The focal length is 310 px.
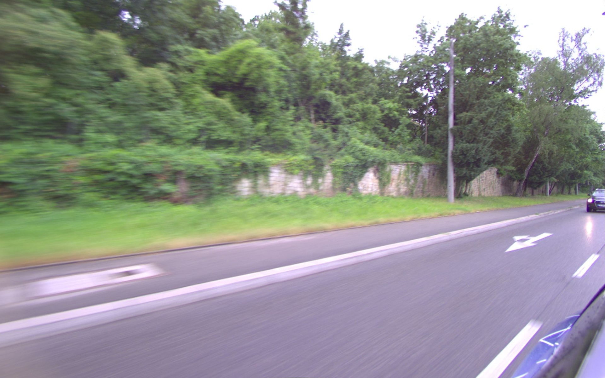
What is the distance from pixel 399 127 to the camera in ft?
87.6

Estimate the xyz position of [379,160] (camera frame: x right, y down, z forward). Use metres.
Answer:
(5.05, -1.51, 19.43)

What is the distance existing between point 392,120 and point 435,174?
5714 millimetres

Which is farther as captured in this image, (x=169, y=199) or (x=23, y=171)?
(x=169, y=199)

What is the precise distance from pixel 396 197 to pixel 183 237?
53.5ft

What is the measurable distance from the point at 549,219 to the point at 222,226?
51.9 ft

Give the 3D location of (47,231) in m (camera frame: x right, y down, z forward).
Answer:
(-5.41, 0.97, 6.73)

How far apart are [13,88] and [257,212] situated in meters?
7.82

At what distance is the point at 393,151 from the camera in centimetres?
2080

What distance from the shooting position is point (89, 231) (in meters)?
7.08

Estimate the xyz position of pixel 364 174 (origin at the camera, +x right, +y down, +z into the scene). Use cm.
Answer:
(399, -63, 1882)

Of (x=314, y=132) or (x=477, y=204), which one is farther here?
(x=477, y=204)

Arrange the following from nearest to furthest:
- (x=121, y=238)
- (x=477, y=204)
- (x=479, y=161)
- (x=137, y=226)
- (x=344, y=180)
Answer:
(x=121, y=238) < (x=137, y=226) < (x=344, y=180) < (x=477, y=204) < (x=479, y=161)

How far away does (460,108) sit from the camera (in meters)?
23.2

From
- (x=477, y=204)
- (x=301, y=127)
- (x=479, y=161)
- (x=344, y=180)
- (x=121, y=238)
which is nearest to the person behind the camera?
(x=121, y=238)

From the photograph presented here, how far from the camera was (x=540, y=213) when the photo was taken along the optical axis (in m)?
17.0

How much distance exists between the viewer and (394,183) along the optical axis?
68.9ft

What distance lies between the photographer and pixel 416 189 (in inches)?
895

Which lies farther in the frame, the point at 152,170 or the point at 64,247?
the point at 152,170

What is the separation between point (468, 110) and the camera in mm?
22779

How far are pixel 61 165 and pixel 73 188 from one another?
70cm

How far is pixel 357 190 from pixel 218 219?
34.3 ft

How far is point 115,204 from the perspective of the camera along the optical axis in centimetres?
962
